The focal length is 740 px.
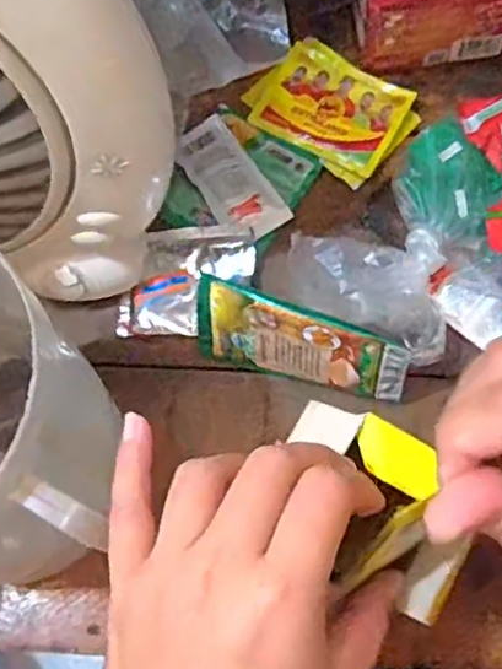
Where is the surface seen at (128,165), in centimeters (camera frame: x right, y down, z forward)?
(-5.0, -7.0, 31.3)

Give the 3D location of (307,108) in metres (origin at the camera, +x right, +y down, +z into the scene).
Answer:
(0.033, -0.128, 0.425)

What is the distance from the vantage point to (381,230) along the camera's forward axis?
408 mm

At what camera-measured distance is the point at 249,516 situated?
22.2cm

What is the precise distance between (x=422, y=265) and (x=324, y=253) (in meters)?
0.050

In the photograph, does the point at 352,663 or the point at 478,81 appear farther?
the point at 478,81

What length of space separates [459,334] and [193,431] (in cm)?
14.7

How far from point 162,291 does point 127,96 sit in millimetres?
137

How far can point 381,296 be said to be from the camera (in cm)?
35.3

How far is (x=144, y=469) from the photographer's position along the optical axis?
0.245 meters

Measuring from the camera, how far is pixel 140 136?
30.4cm

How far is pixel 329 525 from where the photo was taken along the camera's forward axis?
219 mm

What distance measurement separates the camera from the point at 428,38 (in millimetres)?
405

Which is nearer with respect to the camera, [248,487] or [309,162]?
[248,487]

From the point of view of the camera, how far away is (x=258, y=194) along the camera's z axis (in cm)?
40.6

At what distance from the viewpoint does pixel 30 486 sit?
0.241 metres

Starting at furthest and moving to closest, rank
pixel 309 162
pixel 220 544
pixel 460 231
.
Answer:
1. pixel 309 162
2. pixel 460 231
3. pixel 220 544

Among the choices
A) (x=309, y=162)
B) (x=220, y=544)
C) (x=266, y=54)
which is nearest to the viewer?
(x=220, y=544)

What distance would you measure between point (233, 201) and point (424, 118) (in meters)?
0.122

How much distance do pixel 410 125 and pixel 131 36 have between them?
0.654ft

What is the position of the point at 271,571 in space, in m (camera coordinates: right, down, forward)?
(0.006, 0.068, 0.208)
